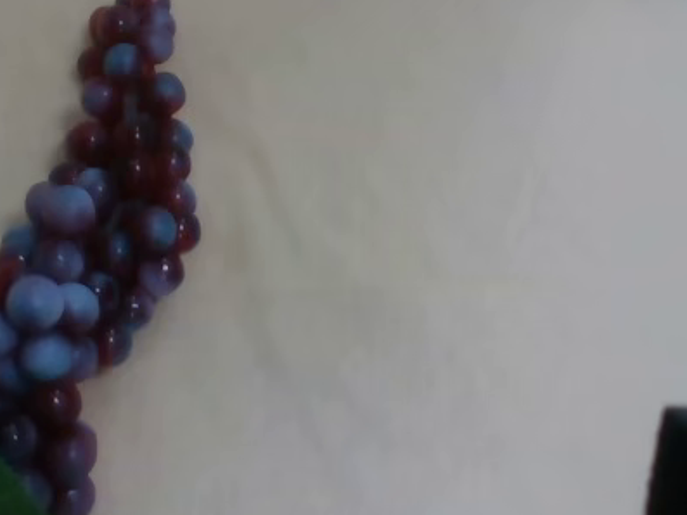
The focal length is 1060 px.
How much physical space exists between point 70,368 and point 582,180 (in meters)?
0.24

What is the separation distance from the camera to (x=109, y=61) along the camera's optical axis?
1.481 ft

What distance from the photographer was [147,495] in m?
0.37

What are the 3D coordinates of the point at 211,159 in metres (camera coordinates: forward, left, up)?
(0.461, 0.057, 0.043)

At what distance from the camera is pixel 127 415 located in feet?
1.28

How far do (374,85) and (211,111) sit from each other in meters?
0.08

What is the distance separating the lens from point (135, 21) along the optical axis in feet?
1.53

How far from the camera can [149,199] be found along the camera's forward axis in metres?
0.41

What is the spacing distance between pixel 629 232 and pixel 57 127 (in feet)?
0.82

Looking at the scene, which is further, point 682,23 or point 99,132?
point 682,23

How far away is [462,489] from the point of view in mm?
383

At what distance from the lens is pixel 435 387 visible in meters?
0.41

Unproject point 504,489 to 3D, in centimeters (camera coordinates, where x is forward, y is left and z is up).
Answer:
(38.4, -5.7, -8.3)

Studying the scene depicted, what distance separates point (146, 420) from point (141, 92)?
14.3cm

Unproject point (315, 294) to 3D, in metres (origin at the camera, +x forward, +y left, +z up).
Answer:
(0.425, 0.011, -0.015)

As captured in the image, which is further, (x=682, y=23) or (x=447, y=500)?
(x=682, y=23)

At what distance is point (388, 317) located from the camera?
16.60 inches

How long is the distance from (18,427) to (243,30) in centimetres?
23.1

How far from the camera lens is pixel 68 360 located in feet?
1.17

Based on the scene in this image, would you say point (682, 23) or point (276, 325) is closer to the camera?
point (276, 325)

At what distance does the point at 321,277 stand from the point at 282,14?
153 mm
